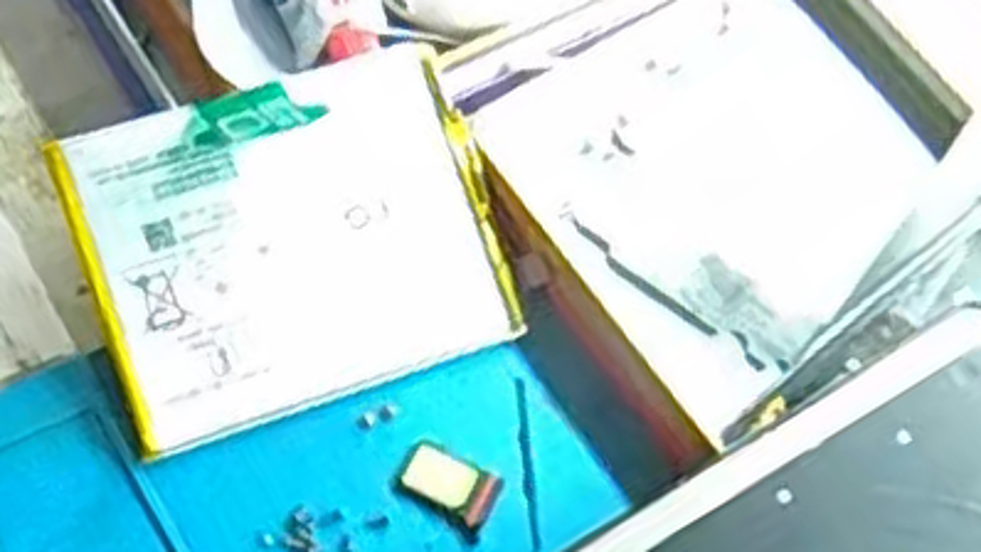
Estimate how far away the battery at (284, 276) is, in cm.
28.1
